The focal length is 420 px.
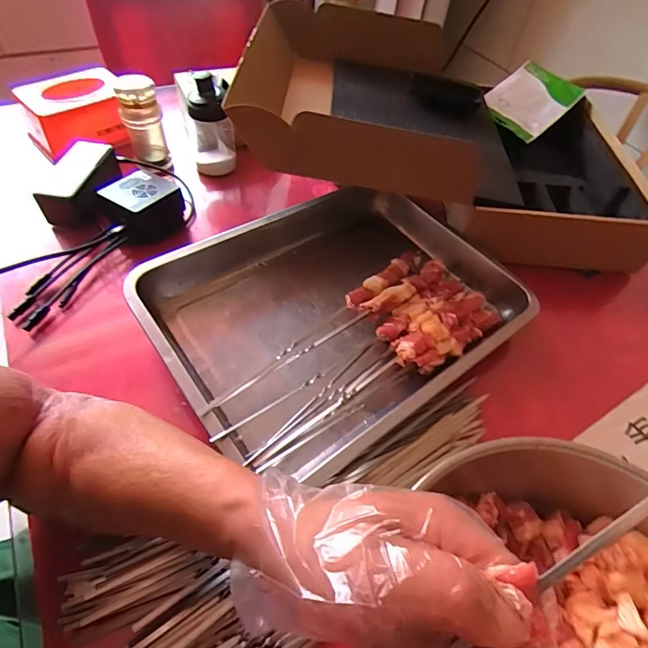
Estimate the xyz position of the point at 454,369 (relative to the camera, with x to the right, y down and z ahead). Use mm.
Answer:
(128, 44, 407)

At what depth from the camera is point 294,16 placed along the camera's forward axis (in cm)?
57.7

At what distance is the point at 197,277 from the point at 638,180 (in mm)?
605

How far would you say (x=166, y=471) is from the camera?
0.248 m

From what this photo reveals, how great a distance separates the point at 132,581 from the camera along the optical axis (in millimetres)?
314

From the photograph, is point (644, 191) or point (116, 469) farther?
point (644, 191)

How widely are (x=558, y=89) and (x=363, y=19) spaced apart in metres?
0.344

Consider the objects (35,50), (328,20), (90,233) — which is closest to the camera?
(90,233)

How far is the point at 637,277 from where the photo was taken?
56.5 centimetres

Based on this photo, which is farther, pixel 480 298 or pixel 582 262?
pixel 582 262

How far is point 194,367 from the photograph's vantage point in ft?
1.385

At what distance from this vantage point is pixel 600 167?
60.6 centimetres

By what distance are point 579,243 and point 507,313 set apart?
152mm

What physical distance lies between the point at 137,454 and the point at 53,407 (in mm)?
88

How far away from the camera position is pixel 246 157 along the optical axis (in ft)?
2.058

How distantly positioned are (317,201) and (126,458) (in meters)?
0.385

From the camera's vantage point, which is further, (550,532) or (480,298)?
(480,298)

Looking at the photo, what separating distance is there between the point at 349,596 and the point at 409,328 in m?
0.321

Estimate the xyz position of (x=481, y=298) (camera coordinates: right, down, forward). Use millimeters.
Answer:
(184, -30, 488)

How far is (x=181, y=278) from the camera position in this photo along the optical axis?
0.467 meters

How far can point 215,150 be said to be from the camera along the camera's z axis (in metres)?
0.631

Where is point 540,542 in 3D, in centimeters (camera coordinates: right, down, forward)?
(16.5, 16.7, 31.7)

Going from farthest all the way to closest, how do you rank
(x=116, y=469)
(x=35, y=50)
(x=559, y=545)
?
(x=35, y=50) → (x=559, y=545) → (x=116, y=469)
